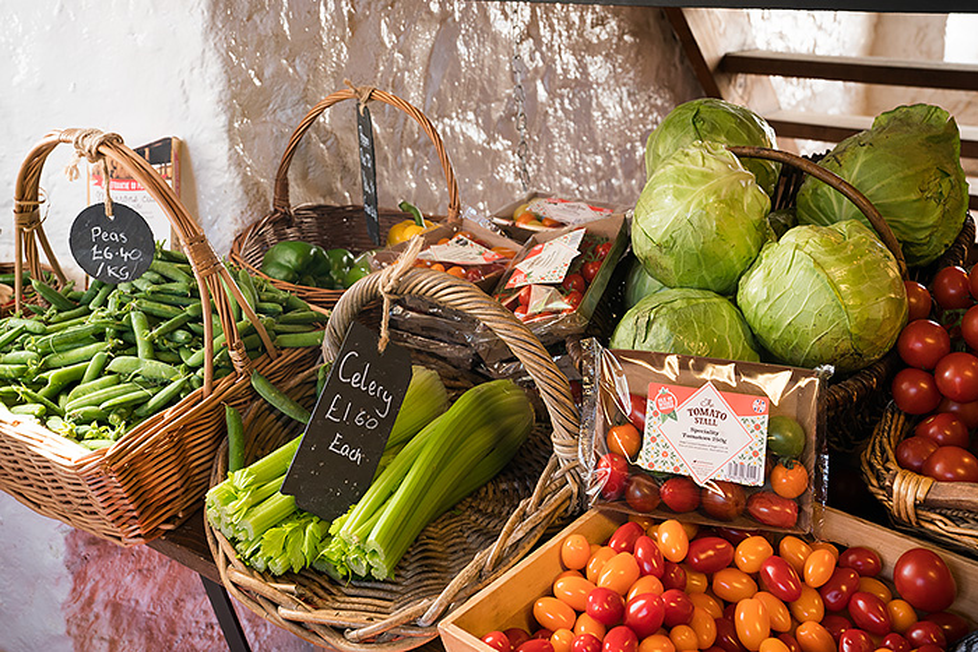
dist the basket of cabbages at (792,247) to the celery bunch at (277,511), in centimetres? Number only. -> 52.9
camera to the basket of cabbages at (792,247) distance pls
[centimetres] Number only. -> 99.6
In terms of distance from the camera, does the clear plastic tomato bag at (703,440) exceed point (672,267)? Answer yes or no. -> no
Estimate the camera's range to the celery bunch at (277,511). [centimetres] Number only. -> 103.1
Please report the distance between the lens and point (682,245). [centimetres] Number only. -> 104.7
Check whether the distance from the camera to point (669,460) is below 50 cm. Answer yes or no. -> no
